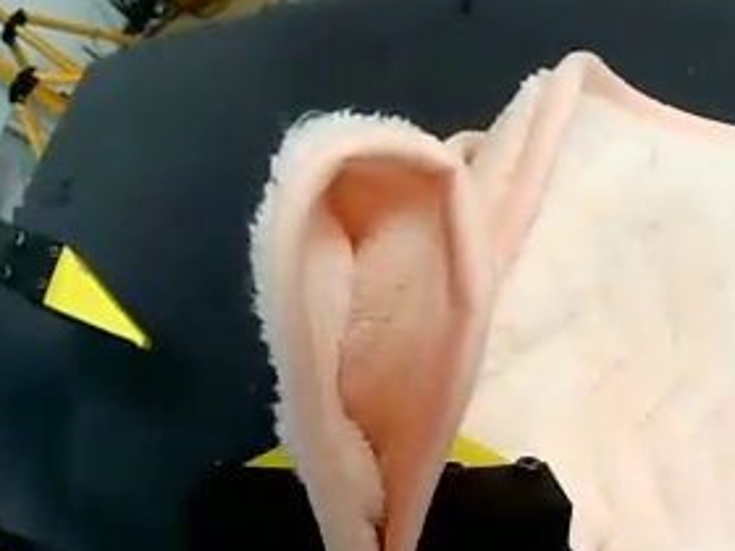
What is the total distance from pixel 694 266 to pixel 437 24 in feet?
0.67

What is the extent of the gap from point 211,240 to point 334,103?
0.11 m

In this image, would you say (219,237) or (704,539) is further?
(219,237)

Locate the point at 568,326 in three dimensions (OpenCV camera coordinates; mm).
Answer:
(66, 18, 175)

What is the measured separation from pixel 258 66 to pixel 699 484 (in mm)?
344

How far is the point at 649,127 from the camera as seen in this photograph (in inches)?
7.31

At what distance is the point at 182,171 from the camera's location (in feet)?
1.15

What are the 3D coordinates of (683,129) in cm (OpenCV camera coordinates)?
(11.9, -5.3, 17.8)

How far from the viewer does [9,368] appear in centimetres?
38.6

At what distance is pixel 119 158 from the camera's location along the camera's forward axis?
397mm

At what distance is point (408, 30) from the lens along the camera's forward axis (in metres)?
0.30

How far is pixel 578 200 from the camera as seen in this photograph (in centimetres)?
19.1

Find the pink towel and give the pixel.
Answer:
[662,310]

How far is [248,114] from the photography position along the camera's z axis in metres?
0.34

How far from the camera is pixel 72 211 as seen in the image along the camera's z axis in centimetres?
40.8

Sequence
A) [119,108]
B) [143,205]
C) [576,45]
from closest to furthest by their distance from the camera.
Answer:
[576,45] < [143,205] < [119,108]

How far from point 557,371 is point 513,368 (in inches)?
0.61

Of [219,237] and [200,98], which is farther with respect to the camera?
[200,98]
